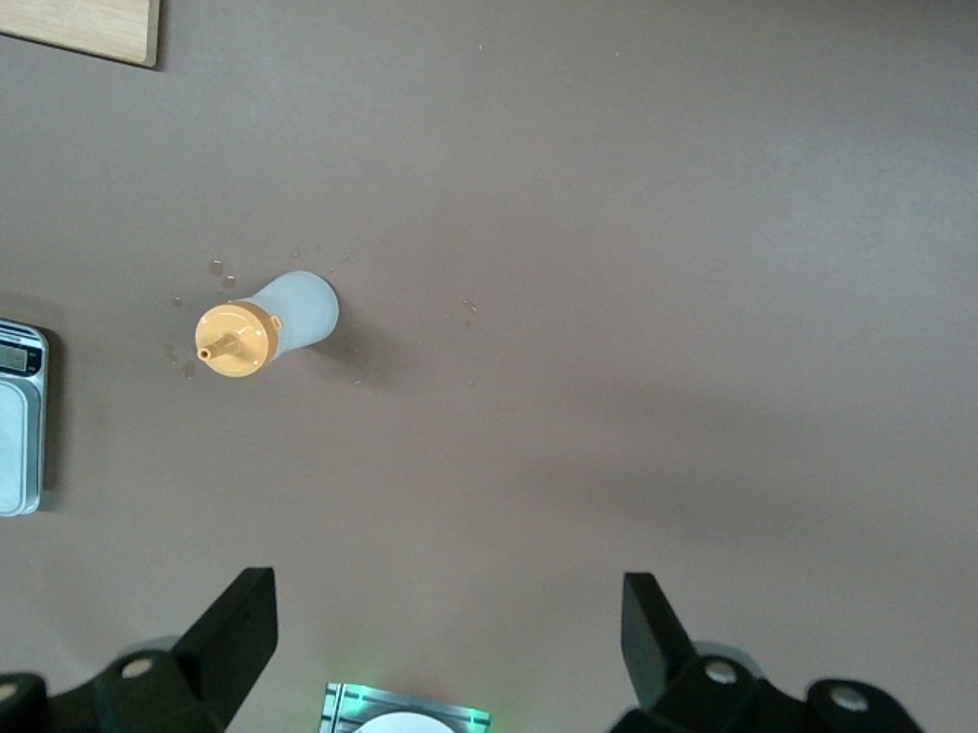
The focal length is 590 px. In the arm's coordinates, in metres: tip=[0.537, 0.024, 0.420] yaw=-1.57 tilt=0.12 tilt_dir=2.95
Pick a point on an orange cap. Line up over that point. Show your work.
Orange cap: at (236, 332)
Where the gripper would land: (487, 330)
Gap right in the picture ≈ -0.172 m
Gap up in the picture ≈ 0.027 m
Picture right, in the arm's axes = (cos(yaw), sin(yaw)) = (cos(-1.57), sin(-1.57)) = (0.001, -1.000)
Picture up, in the arm's axes = (-sin(yaw), cos(yaw)) = (1.000, 0.001)
Move = gap right × picture right + gap up × picture up = -0.172 × (0.001, -1.000) + 0.027 × (1.000, 0.001) = (0.027, 0.172) m
Goal = tip + move = (0.537, 0.024) + (0.027, 0.172) = (0.564, 0.196) m
Distance to move = √(0.027² + 0.172²) = 0.174 m
Lined up before the move (within 0.02 m)? 0.174 ≥ 0.02, so no
